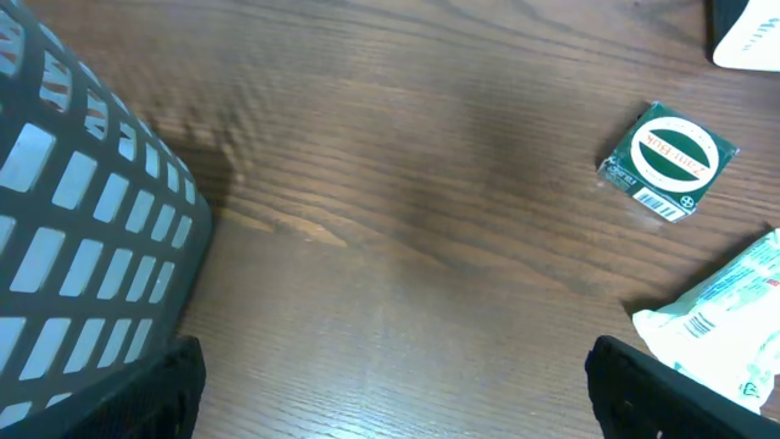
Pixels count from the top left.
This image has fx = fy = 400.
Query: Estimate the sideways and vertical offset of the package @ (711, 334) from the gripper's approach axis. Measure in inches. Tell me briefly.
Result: You'd move 8.4 inches right and 4.4 inches down.
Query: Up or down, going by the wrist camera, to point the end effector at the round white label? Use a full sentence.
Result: To point right at the round white label, the image-frame shift for the gripper is up.
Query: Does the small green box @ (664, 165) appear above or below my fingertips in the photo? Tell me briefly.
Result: The small green box @ (664, 165) appears above the fingertips in the photo.
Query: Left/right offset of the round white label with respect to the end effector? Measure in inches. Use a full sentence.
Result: The side-to-side move that centers the gripper on the round white label is 7.9 inches right.
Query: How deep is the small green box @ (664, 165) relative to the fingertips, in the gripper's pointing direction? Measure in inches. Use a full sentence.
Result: The approach-axis offset between the TCP and the small green box is 7.5 inches.
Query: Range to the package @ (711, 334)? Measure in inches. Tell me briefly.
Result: From the lens, the package @ (711, 334) is about 10.3 inches away.
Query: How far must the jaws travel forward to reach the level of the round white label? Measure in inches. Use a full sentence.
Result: The remaining forward travel before the fingers are even with the round white label is 8.3 inches.
